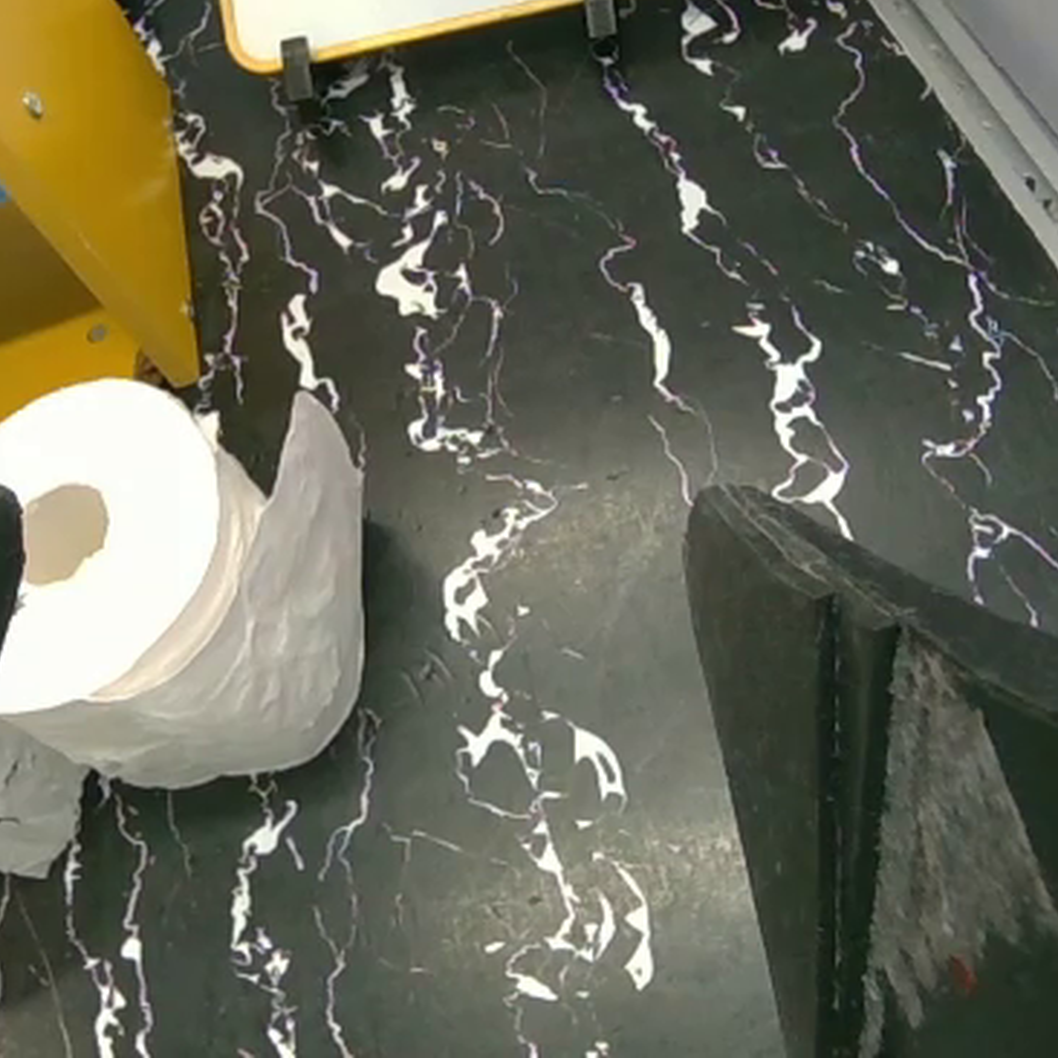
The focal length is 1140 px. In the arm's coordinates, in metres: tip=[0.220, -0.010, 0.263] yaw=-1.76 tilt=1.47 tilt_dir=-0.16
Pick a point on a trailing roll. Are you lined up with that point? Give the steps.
Trailing roll: at (108, 568)
Spot straight below the gripper: (620, 860)
Error right in the picture ≈ -0.131 m
Error up in the picture ≈ 0.074 m
Picture right, in the arm's axes = (cos(yaw), sin(yaw)) = (cos(-1.76), sin(-1.76)) = (-0.188, -0.982)
Picture up, in the arm's axes = (-sin(yaw), cos(yaw)) = (0.982, -0.188)
Move = error right · picture right + error up · picture up = -0.131 · (-0.188, -0.982) + 0.074 · (0.982, -0.188) = (0.097, 0.115) m
New position = tip + move = (0.220, -0.010) + (0.097, 0.115) = (0.317, 0.105) m
Distance to move = √(0.097² + 0.115²) = 0.150 m
Lined up (within 0.02 m)? 0.150 ≥ 0.02, so no
